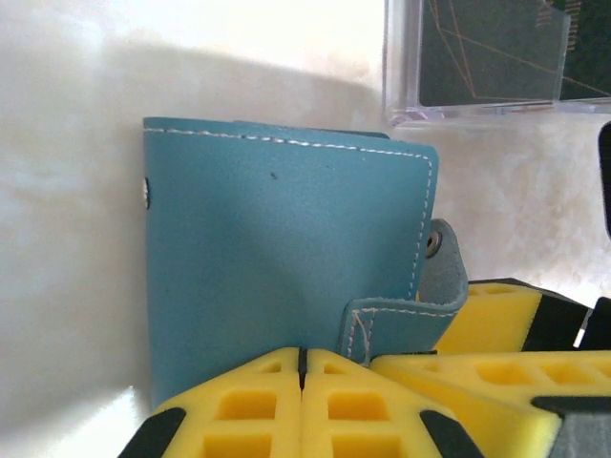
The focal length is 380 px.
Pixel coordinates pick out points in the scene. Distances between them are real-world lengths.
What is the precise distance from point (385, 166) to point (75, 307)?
0.253 ft

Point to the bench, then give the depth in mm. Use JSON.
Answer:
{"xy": [57, 286], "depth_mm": 80}

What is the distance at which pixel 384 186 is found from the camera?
0.293ft

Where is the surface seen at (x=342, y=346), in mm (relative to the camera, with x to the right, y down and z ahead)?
(11, 29, 94)

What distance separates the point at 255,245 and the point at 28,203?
4.6cm

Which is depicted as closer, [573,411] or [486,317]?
[573,411]

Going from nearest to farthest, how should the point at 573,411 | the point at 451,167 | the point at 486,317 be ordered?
1. the point at 573,411
2. the point at 486,317
3. the point at 451,167

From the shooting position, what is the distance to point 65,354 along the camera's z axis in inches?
3.27

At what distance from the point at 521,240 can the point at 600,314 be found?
0.082 meters

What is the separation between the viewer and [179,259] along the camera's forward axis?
0.257 ft

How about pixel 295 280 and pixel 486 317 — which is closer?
pixel 295 280

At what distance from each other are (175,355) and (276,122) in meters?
0.064

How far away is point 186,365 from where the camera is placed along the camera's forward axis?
85mm

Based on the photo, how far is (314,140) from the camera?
8.0cm

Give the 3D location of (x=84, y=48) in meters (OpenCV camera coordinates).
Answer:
(-0.043, -0.037, 0.075)

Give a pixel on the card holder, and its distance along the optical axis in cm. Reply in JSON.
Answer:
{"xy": [277, 258], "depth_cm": 8.3}

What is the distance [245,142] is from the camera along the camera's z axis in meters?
0.075

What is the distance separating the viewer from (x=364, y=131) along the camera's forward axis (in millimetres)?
122

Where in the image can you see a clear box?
(401, 95)

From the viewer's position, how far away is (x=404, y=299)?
100 millimetres
